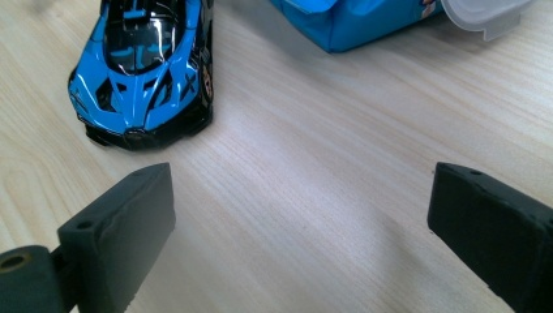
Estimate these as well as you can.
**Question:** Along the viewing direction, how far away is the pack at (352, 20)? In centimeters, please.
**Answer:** approx. 14.8 centimeters

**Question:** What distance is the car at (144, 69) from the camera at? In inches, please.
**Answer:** approx. 5.6 inches

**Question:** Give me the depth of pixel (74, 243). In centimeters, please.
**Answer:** approx. 5.5 centimeters

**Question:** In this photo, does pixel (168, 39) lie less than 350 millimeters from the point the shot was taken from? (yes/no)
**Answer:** yes

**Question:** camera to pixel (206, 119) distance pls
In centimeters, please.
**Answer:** approx. 14.6 centimeters

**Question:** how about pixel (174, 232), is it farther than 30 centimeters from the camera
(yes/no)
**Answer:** no

